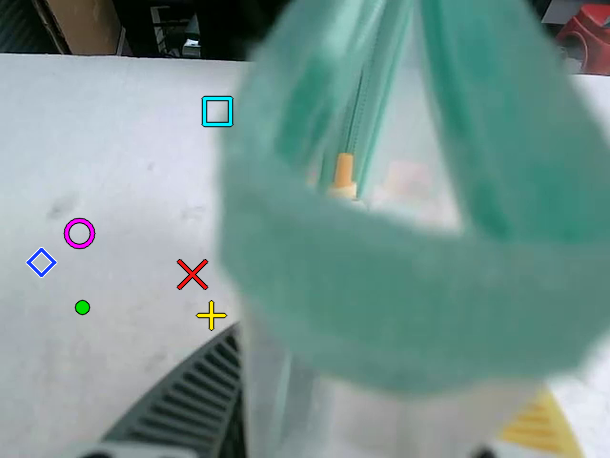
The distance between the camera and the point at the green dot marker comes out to 269 millimeters.
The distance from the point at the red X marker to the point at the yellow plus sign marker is 35 millimeters.
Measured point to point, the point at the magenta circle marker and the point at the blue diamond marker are 31 millimeters apart.
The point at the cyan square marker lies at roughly 413 millimeters from the camera.
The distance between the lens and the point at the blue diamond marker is 288 millimeters.
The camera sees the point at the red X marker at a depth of 292 millimeters.
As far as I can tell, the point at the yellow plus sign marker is 273 millimeters from the camera.
